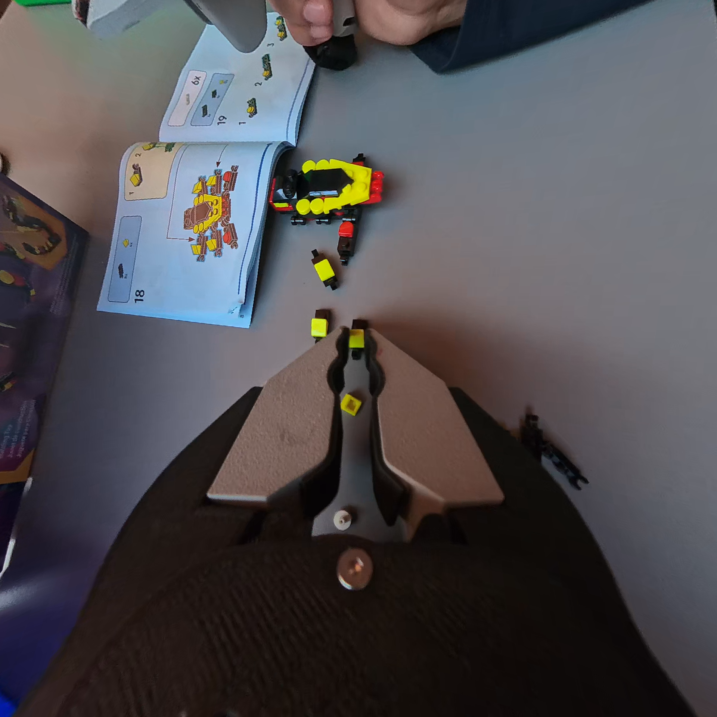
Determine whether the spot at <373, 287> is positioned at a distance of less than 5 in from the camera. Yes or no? No.
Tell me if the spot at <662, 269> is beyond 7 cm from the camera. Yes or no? Yes.
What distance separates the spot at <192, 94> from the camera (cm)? 22.2 cm.
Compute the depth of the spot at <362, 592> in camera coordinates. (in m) 0.047 m.
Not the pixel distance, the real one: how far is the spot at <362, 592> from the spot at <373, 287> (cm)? 14.4 cm.
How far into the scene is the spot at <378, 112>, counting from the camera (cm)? 20.1 cm.
